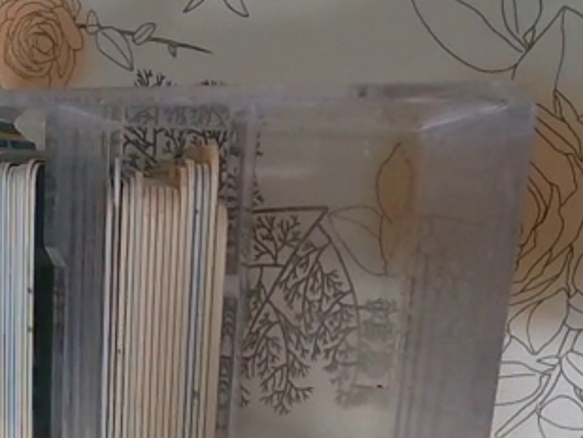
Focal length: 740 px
the spot at pixel x=527, y=221 camera range (inches)	5.4
the spot at pixel x=474, y=359 z-depth (inches)	5.6
d(the spot at pixel x=0, y=155, the spot at pixel x=319, y=278) (inches)	2.7
the spot at pixel x=57, y=374 distance from viewpoint (inches)	4.4
the spot at pixel x=214, y=116 z distance from camera (inches)	6.1
the spot at pixel x=319, y=278 camera range (inches)	5.9
proximity winner the spot at pixel x=442, y=136 vs the spot at pixel x=0, y=155	spot at pixel x=0, y=155
the spot at pixel x=442, y=136 / the spot at pixel x=474, y=359 distance (inches)	1.6
